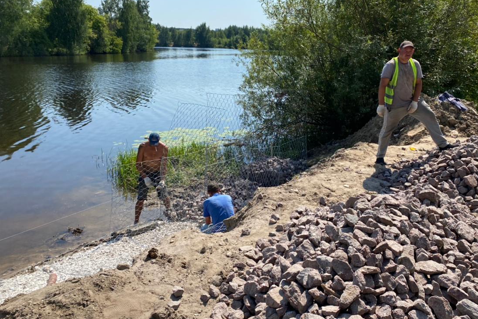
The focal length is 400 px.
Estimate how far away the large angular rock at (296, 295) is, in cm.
315.6
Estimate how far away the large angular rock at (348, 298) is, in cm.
309.8
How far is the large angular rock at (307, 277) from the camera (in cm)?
323.4
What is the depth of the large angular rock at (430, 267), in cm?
340.6
